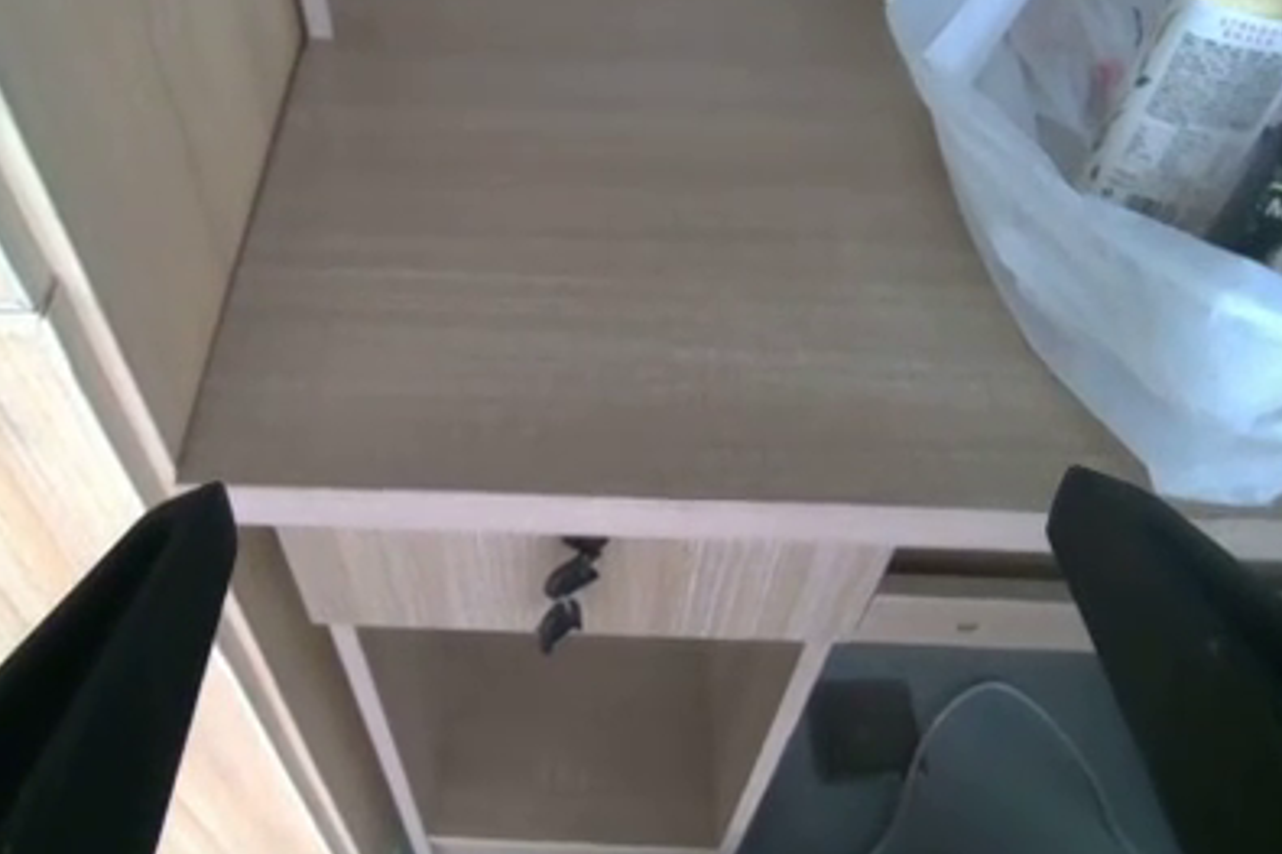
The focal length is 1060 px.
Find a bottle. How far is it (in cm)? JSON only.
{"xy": [1257, 8], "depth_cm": 40.5}
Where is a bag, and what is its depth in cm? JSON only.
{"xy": [1264, 381], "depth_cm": 36.2}
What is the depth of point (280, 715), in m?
0.631
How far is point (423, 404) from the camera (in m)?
0.451
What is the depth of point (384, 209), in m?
0.516
